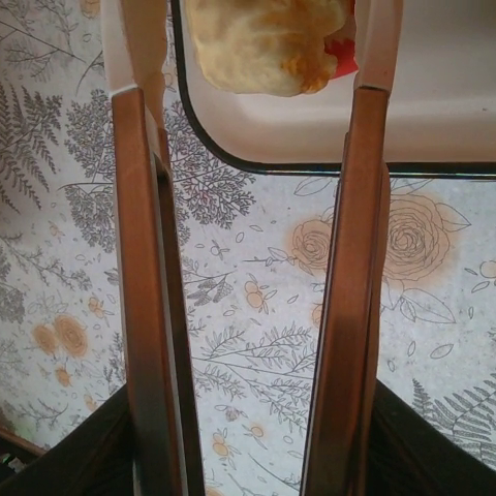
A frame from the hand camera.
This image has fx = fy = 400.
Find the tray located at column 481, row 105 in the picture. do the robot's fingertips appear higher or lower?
In the picture, the robot's fingertips appear lower than the tray located at column 481, row 105.
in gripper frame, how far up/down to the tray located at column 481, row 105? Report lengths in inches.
The gripper should go 2.1 in up.
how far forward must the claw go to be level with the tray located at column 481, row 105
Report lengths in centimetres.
Around 8.8 cm forward.
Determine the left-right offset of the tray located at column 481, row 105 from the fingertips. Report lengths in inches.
Something like 3.5 in right.
